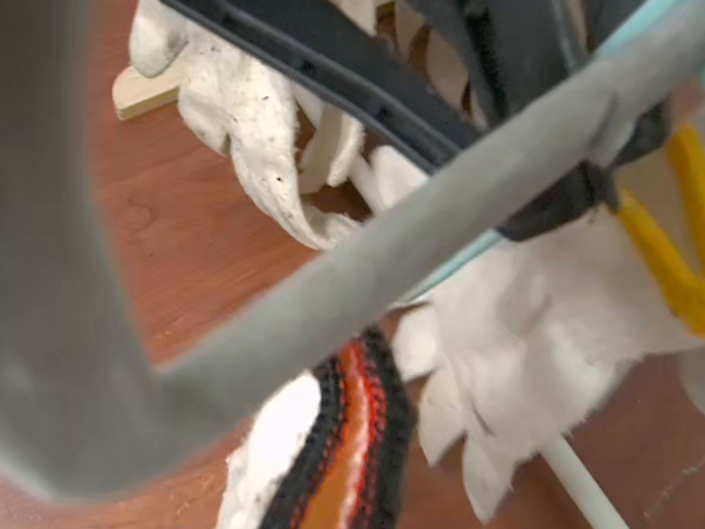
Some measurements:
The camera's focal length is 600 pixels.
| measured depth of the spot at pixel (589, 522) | 0.313 meters |
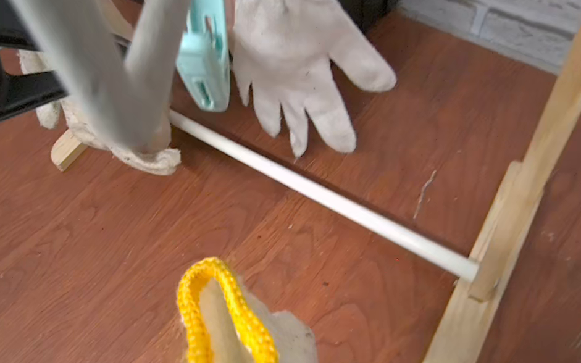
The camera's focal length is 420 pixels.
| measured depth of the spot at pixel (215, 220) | 0.388 meters |
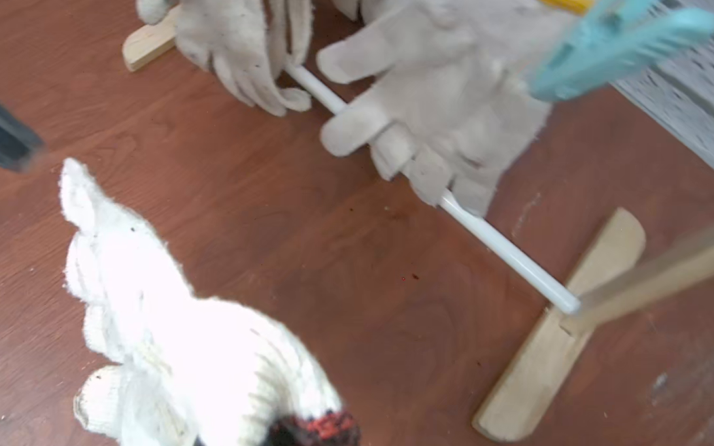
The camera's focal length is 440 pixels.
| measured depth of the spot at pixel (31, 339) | 0.279 meters |
